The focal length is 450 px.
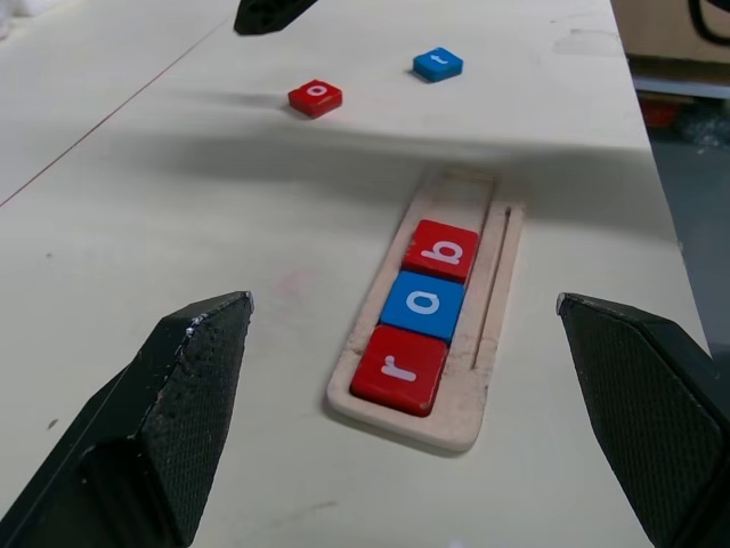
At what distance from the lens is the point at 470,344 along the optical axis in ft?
0.657

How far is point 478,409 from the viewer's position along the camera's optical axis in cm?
18.1

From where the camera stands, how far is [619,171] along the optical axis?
11.75 inches

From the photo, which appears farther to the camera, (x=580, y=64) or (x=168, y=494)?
(x=580, y=64)

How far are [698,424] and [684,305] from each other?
0.195 m

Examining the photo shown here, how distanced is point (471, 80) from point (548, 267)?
224mm

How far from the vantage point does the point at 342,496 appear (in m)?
0.162

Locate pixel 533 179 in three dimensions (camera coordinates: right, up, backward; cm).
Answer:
(10.4, 6.1, -28.9)

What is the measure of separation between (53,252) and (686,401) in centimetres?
29.4

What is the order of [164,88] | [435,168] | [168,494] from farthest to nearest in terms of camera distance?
[164,88] > [435,168] > [168,494]

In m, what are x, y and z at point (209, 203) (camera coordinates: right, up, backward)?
(-0.099, 0.043, -0.275)

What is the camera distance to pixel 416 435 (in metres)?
0.174

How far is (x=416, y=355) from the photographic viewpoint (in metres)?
0.191

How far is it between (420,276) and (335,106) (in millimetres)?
192

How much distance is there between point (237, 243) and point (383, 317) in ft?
0.324

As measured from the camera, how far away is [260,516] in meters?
0.157

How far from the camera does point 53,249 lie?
0.829 ft

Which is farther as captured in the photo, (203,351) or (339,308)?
(339,308)

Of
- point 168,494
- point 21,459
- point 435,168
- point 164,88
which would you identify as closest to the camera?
point 168,494

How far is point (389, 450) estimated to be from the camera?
0.568 ft

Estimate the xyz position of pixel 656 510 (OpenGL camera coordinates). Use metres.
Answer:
(0.044, -0.036, -0.068)

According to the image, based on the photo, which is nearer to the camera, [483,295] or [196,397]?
[196,397]

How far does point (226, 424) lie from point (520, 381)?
0.141m
